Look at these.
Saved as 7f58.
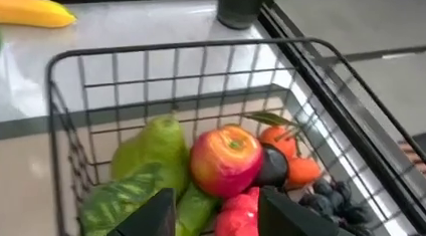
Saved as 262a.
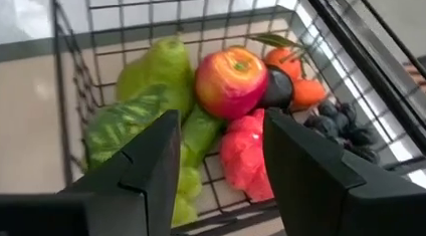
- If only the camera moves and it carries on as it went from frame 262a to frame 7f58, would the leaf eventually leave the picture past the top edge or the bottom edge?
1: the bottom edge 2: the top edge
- 1
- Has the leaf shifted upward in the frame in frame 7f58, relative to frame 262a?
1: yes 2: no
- 2
